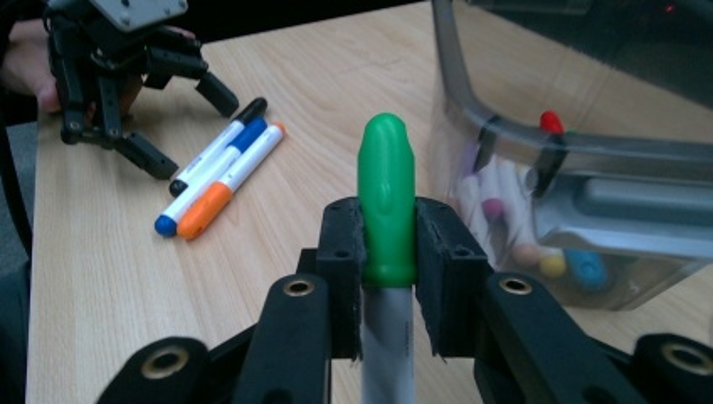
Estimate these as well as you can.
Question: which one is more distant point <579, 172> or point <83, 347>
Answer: I think point <83, 347>.

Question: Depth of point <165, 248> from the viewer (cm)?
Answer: 24.3 cm from the camera.

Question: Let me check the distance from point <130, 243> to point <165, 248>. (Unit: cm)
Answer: Somewhere around 2.6 cm.

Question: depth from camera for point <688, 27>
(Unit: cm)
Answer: I'd estimate 23.1 cm.

